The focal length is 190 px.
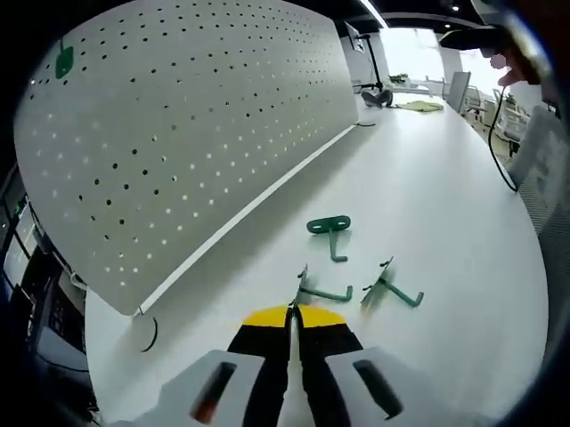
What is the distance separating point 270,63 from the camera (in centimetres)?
22.6

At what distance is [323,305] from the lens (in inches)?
5.33

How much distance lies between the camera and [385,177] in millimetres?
250

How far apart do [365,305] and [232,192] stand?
0.677ft

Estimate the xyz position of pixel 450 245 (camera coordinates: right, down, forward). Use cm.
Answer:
(15.6, 2.7, 13.2)

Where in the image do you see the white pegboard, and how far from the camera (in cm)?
[197, 116], 17.6 cm

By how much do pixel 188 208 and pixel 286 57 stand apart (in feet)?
0.983

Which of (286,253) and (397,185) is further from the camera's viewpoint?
(397,185)

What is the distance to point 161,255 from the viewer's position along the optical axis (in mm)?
180

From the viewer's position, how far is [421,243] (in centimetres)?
14.8

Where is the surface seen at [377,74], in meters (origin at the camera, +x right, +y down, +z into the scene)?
(0.958, -1.578, 1.450)

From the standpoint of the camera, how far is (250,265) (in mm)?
190

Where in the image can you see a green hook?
(332, 295)

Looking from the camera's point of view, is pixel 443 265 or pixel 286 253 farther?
pixel 286 253

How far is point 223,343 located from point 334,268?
0.118 metres

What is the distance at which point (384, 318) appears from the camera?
0.111 meters

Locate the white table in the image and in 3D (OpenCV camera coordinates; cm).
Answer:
(427,205), at (16.5, -1.5, 18.1)

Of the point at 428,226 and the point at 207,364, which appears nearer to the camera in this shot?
the point at 207,364

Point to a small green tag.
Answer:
[63,60]

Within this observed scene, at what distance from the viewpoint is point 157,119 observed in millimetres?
141

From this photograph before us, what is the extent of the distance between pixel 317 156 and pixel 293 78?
0.547ft
